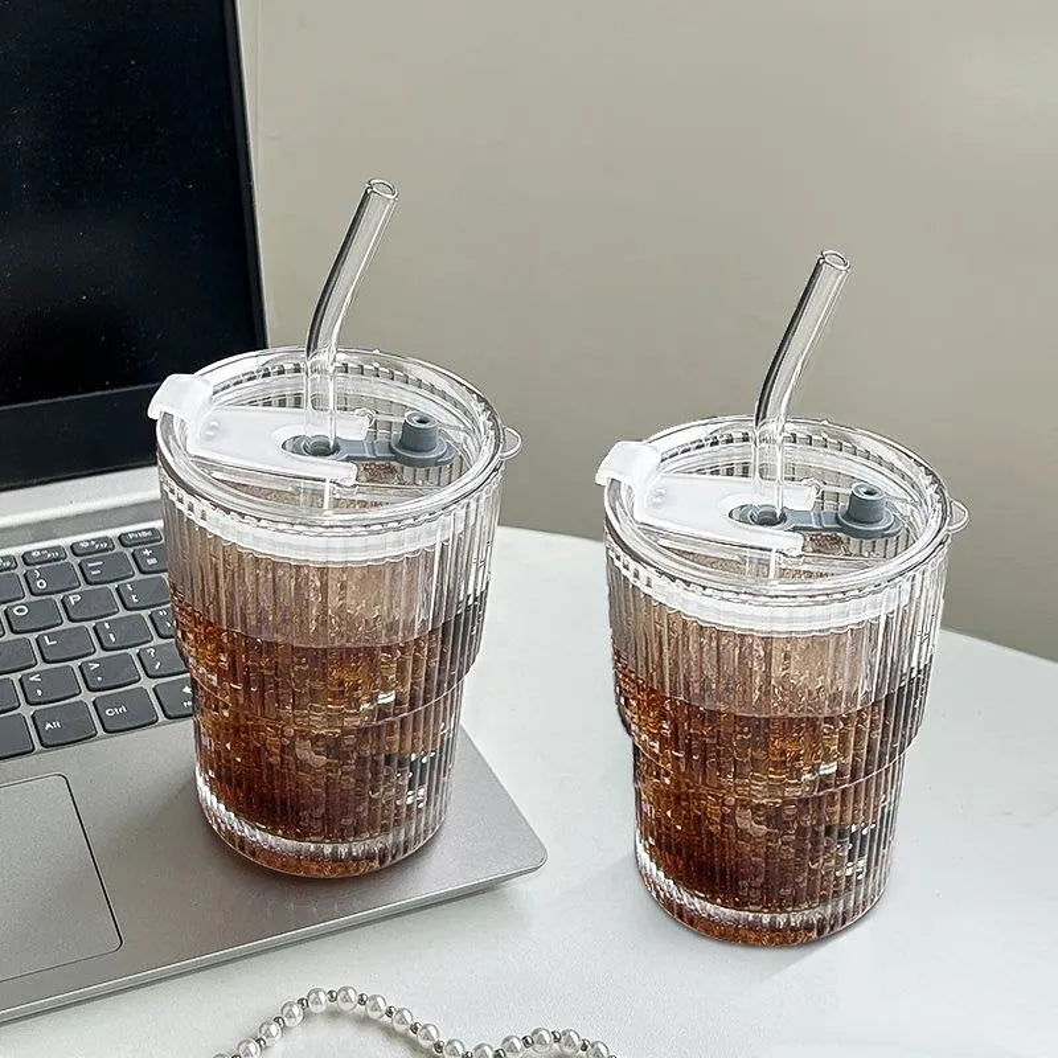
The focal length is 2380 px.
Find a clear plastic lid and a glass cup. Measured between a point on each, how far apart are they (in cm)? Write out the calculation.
Clear plastic lid: at (369, 458), depth ≈ 63.9 cm
Glass cup: at (332, 615), depth ≈ 60.6 cm
Offset in the image plane ≈ 4.2 cm
Depth offset = 63.9 − 60.6 = 3.3 cm
Total distance = √(offset in the image plane² + depth offset²) = √(4.2² + 3.3²) = 5.3 cm
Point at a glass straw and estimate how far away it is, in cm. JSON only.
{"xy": [787, 380], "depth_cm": 62.2}
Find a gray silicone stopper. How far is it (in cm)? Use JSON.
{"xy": [385, 450], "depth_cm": 64.1}
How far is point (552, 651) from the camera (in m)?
0.785
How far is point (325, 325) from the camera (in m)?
0.643
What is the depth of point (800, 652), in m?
0.592
